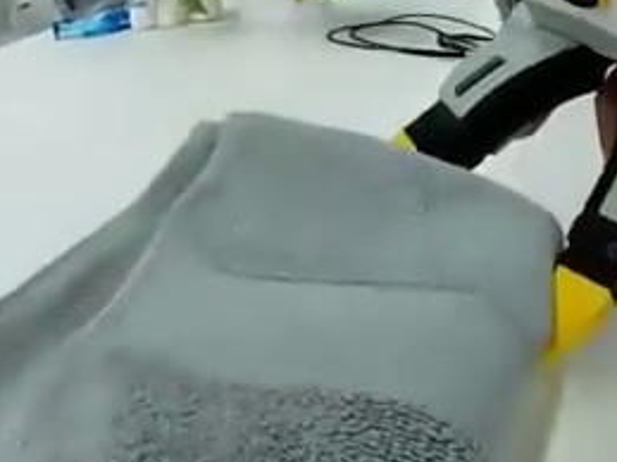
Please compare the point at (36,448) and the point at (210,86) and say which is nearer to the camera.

The point at (36,448).

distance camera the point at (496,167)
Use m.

0.321m.

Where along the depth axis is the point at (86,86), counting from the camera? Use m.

0.496m.

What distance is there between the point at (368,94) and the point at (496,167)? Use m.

0.152m.

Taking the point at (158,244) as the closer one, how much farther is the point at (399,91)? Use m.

0.265m.

